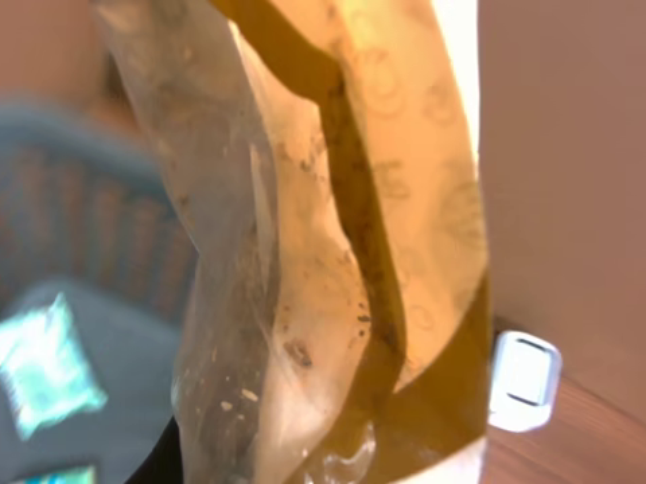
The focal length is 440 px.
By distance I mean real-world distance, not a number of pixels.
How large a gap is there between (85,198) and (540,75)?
0.428m

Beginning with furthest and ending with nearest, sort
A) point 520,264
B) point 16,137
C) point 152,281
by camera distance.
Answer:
point 520,264 > point 152,281 > point 16,137

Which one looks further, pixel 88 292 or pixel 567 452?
pixel 567 452

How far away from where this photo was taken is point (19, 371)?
1.407 feet

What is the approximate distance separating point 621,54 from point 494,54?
97 mm

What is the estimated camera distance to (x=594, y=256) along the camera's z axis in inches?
21.74

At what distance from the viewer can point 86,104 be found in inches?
25.47

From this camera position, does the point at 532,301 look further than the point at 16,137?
Yes

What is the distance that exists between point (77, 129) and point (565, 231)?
53.1 cm

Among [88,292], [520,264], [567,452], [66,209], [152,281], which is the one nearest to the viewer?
[66,209]

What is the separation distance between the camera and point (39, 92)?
2.043 ft

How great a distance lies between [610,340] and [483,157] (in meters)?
0.355

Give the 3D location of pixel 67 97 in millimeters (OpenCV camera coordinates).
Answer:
(-393, -224, 638)

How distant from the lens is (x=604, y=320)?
62.4 cm

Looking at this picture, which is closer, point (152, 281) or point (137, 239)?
point (137, 239)

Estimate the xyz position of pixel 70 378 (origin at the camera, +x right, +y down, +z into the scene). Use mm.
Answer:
(-272, 148, 446)

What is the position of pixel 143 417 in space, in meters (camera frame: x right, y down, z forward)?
(-0.196, 0.192, 0.459)

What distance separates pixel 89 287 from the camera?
0.486m

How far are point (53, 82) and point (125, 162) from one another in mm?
442

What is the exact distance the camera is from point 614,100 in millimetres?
416

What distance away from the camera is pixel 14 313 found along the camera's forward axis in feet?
1.474

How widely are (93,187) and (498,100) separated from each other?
39.5cm

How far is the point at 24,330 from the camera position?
0.447 metres
